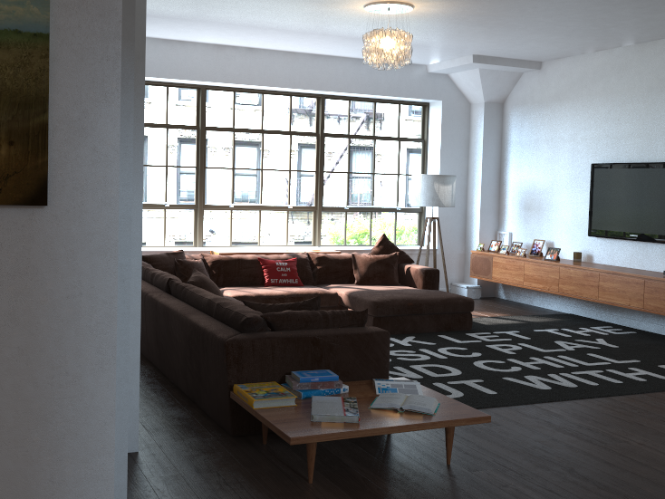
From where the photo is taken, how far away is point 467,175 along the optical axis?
35.3 feet

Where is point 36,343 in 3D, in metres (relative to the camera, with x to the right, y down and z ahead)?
(-0.77, 0.24, 2.06)

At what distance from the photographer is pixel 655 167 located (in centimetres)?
824

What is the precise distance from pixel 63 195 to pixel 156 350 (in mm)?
3971

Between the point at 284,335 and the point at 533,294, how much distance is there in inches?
242

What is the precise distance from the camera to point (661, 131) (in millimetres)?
8254

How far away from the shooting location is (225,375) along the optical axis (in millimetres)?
4423

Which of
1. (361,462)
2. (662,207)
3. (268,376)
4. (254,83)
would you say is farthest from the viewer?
(254,83)

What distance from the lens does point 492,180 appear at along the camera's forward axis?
1056 cm

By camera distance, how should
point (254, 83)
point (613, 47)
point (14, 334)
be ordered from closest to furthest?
point (14, 334) < point (613, 47) < point (254, 83)

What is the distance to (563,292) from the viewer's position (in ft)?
29.3

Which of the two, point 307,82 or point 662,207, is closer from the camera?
point 662,207

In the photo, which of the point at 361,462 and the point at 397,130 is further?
the point at 397,130

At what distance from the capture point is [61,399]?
2.10 m

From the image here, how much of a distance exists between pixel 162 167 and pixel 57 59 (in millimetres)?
7408

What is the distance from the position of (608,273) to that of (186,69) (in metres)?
5.06

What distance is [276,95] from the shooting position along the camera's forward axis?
9880mm

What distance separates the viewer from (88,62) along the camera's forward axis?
206 cm

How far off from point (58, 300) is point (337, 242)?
8.38 m

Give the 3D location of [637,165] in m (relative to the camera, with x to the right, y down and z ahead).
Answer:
(3.16, -0.88, 8.45)

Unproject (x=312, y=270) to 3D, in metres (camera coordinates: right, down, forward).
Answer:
(-0.23, 0.23, 8.85)

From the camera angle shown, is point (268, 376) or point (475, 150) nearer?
point (268, 376)

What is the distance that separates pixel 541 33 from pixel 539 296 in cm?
337
